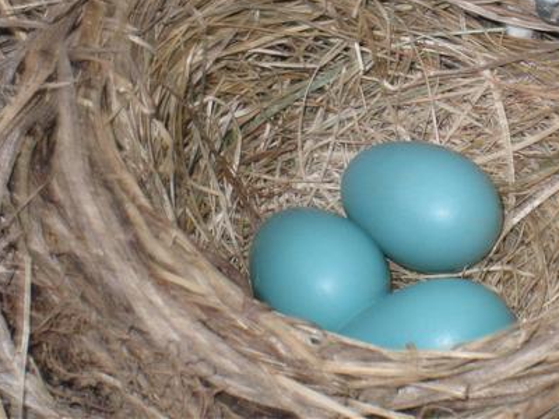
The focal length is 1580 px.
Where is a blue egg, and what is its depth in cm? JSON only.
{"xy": [432, 316], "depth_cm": 25.5}
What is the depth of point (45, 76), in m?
0.25
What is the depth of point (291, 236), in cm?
27.3
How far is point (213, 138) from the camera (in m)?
0.29
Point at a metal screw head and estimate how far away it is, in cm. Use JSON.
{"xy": [558, 4], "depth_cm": 27.8}
